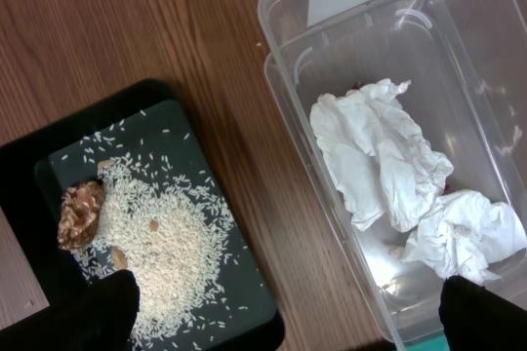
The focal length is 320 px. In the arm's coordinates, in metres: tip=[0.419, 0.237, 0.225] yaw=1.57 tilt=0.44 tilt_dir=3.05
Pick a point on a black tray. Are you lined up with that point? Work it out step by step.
Black tray: pixel (30, 175)
Going straight down, the gripper lands at: (280, 204)
Offset right in the picture ≈ -0.249 m
Offset up in the picture ≈ 0.027 m
Picture right, in the arm's axes = (cos(yaw), sin(yaw)) = (cos(1.57), sin(1.57)) = (0.001, 1.000)
Picture up, in the arm's axes = (-sin(yaw), cos(yaw)) = (-1.000, 0.001)
Move = offset right × picture right + offset up × picture up = -0.249 × (0.001, 1.000) + 0.027 × (-1.000, 0.001) = (-0.027, -0.249) m
New position = tip + move = (0.419, 0.237) + (-0.027, -0.249) = (0.392, -0.012) m
Distance to move = √((-0.027)² + (-0.249)²) = 0.250 m
Lined up (within 0.02 m)? 0.250 ≥ 0.02, so no
